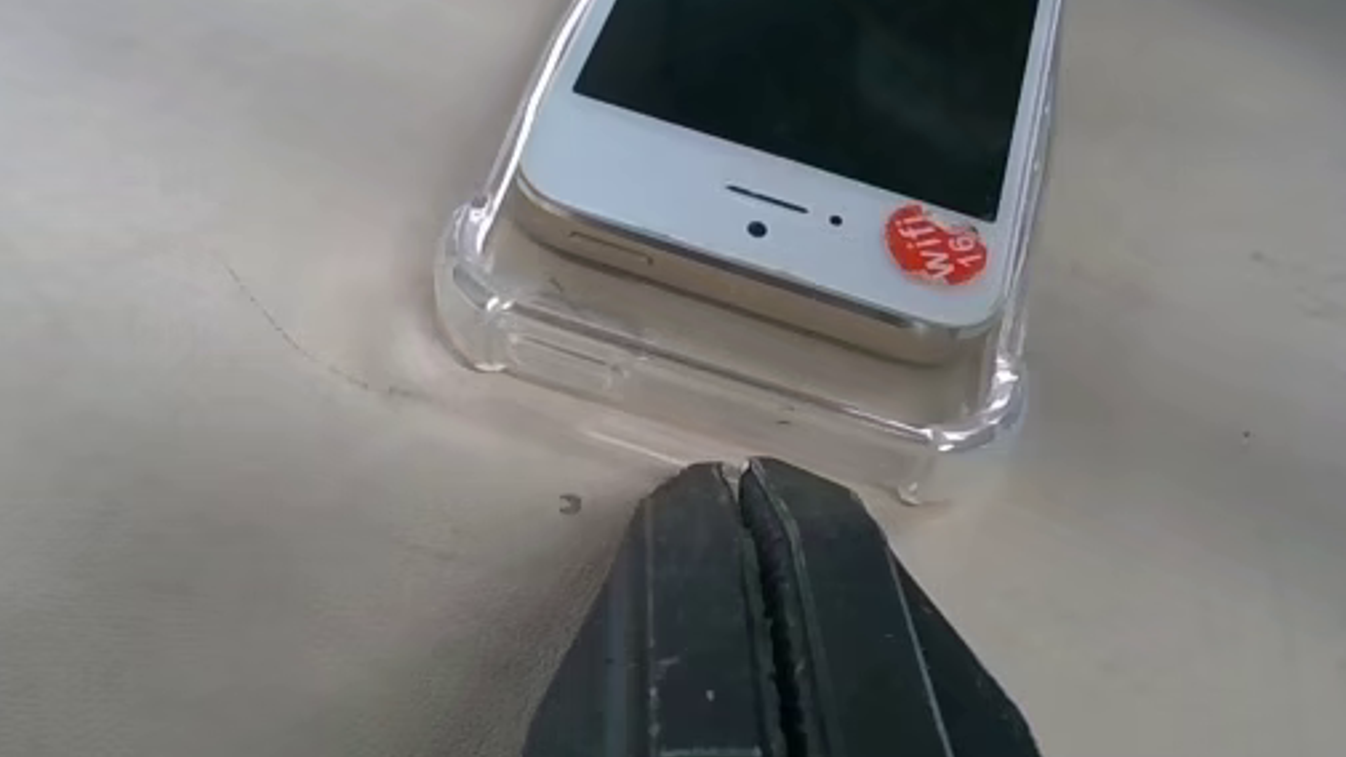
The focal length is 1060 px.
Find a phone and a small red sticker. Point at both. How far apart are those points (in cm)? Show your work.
Phone: at (790, 123), depth ≈ 11.4 cm
Small red sticker: at (939, 254), depth ≈ 10.6 cm
Offset in the image plane ≈ 2.1 cm
Depth offset = 11.4 − 10.6 = 0.8 cm
Distance = √(offset in the image plane² + depth offset²) = √(2.1² + 0.8²) = 2.2 cm
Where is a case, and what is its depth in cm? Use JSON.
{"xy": [712, 382], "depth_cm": 10.6}
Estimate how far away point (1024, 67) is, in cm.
12.1
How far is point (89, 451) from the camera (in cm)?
9.8
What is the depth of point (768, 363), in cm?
10.7
